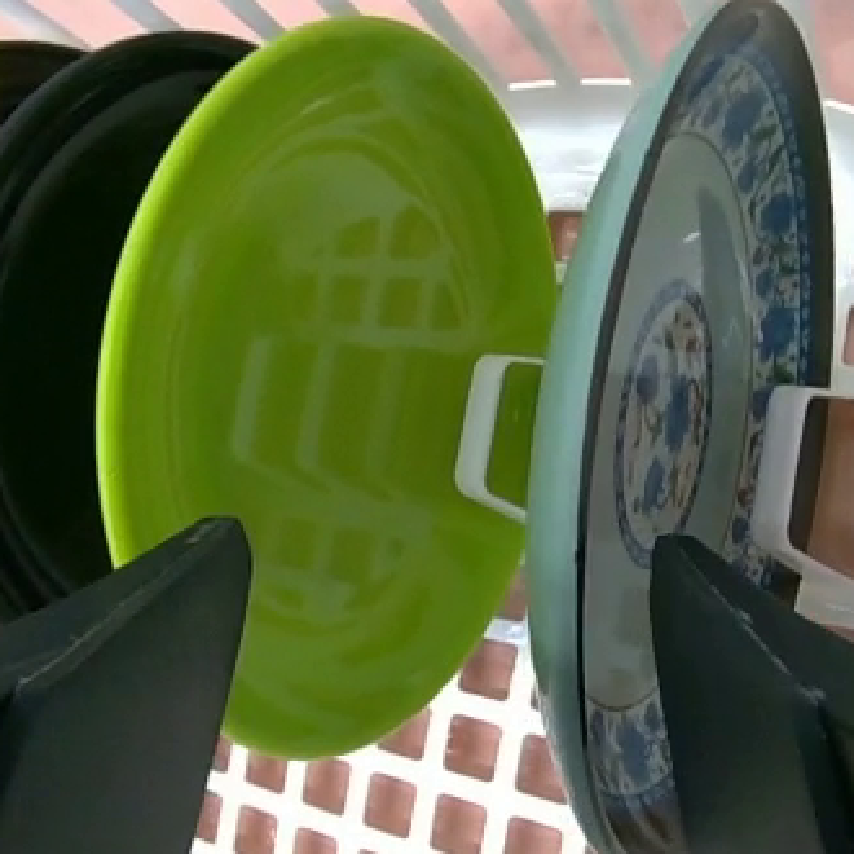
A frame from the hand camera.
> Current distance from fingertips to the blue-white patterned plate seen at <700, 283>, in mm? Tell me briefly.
Around 69 millimeters, I'd say.
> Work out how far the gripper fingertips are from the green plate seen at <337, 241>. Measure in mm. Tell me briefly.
Looks like 79 millimeters.
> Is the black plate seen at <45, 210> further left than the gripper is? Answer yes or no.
Yes
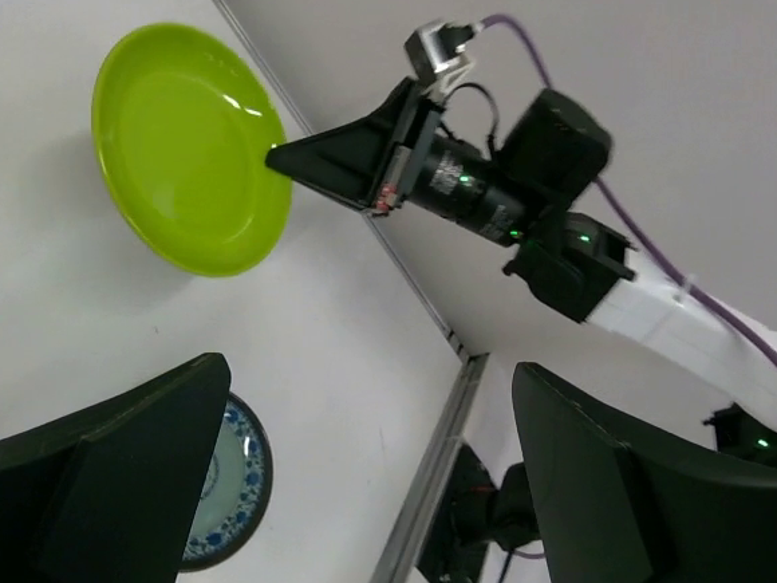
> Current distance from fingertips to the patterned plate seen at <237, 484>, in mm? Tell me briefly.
Around 369 millimeters, I'd say.
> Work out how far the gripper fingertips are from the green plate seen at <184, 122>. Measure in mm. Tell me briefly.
Looks like 262 millimeters.
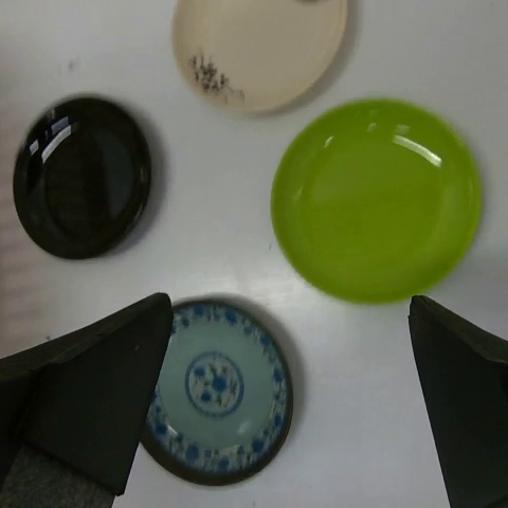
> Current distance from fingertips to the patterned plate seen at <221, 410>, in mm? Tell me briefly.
Around 230 millimeters, I'd say.
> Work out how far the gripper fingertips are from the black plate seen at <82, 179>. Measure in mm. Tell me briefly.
Looks like 317 millimeters.
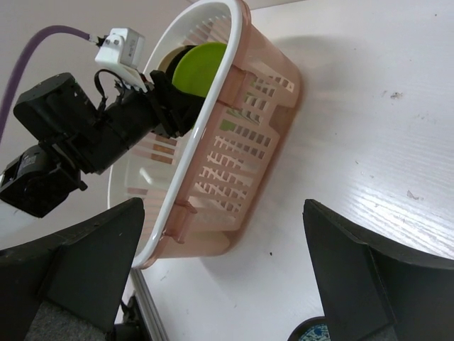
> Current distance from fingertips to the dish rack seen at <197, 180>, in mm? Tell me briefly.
Around 207 millimeters, I'd say.
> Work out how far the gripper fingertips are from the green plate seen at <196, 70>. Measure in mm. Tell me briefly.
Looks like 350 millimeters.
